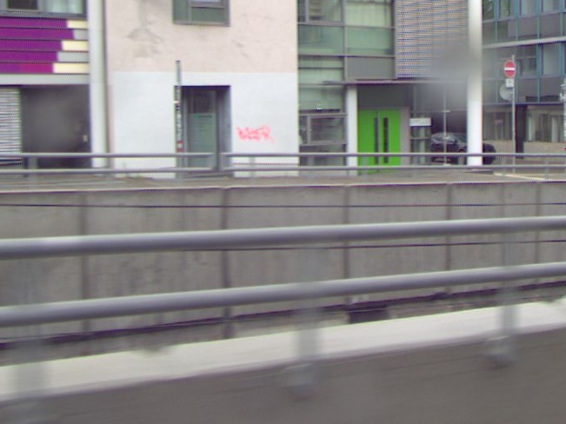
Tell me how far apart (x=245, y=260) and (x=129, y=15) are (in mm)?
12685

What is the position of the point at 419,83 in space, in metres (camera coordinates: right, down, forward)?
(5.17, -4.65, 32.00)

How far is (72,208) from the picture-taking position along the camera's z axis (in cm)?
1082

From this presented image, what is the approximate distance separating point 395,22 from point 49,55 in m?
11.5

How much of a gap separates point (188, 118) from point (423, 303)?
41.3 feet

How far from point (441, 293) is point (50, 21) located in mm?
13611

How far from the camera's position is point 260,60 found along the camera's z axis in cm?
2508

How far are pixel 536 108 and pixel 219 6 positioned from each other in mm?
24781

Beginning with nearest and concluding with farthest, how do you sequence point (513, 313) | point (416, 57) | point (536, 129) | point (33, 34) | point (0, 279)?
point (0, 279), point (513, 313), point (33, 34), point (416, 57), point (536, 129)

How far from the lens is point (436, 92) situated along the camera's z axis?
31428 millimetres

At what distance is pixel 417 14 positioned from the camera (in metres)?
28.4

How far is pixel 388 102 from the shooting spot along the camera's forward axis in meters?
29.9

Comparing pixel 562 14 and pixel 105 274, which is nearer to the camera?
pixel 105 274

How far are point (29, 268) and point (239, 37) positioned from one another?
15.3 m

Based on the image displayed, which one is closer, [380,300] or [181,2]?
[380,300]

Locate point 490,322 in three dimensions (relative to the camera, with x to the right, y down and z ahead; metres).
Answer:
(3.53, 1.79, 14.61)

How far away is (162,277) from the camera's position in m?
11.5

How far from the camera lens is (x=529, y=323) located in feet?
49.4

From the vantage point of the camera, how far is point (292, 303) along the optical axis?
12.7 m

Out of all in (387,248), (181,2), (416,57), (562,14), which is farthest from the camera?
(562,14)

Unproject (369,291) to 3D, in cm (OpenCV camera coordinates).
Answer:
(135, 117, 1333)

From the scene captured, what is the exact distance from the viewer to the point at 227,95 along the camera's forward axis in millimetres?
24644

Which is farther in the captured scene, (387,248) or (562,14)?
(562,14)
